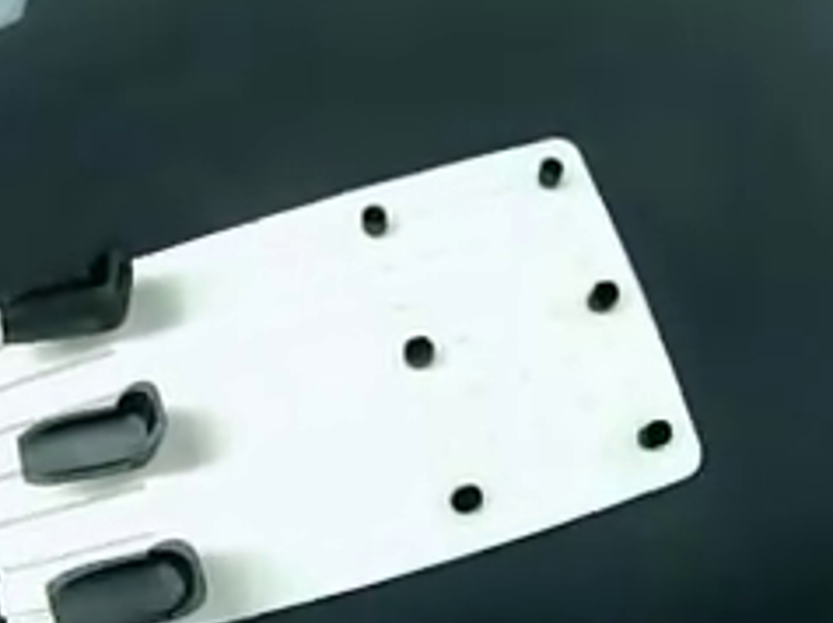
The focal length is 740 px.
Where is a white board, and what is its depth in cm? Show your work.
Location: (320, 456)
Edges: (253, 226), (368, 586)
Apparent size = √((368 − 253)² + (586 − 226)²) = 378 px
Actual size ≈ 15.9 cm
Depth = focal length × actual size / apparent size = 740 × 15.9 / 378 = 31.1 cm
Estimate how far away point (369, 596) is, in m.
0.281
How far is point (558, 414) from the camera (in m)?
0.284
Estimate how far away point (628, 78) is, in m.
0.328
